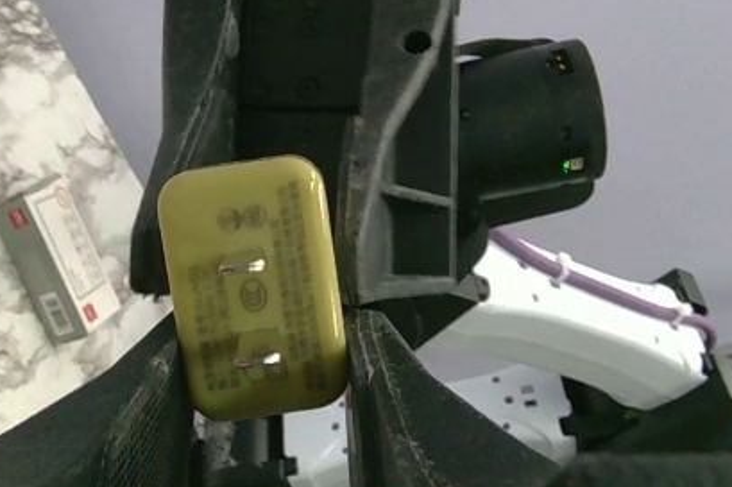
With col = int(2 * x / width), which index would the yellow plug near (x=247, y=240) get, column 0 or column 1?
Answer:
column 0
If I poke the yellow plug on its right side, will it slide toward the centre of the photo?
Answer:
no
